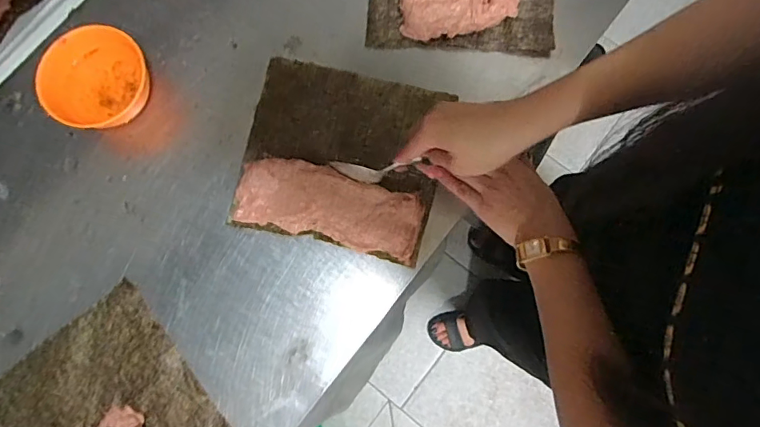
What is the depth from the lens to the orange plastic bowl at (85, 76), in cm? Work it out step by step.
Opposite edges: (34, 78), (150, 78)
Physical size parallel to the image plane ≈ 12.0 cm
Apparent size = 150 - 34 = 116 px
Focal length ≈ 470 px
Distance from the camera = focal length · physical size / apparent size = 470 · 12.0 / 116 = 48.6 cm
